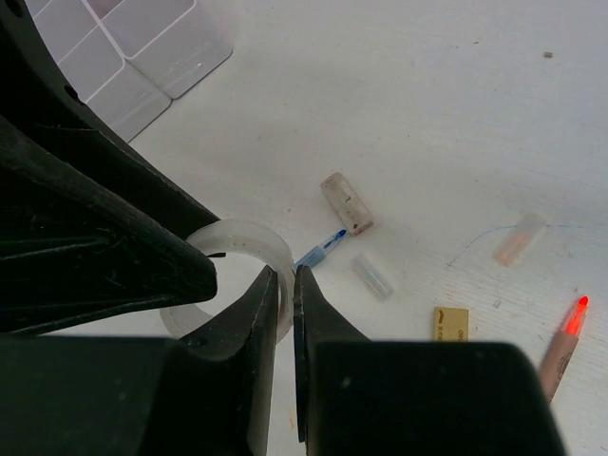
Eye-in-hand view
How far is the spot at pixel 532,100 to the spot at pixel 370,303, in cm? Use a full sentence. In the real scene, the spot at pixel 532,100 and the spot at pixel 370,303 are separated by 19.6 cm, point to point.
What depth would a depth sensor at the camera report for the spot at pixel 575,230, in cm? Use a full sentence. The camera depth at the spot at pixel 575,230 is 24.4 cm.
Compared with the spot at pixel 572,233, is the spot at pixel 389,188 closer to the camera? no
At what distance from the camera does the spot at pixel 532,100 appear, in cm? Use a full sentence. The camera depth at the spot at pixel 532,100 is 27.8 cm.
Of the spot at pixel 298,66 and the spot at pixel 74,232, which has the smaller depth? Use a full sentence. Between the spot at pixel 298,66 and the spot at pixel 74,232, the one that comes first in depth is the spot at pixel 74,232.
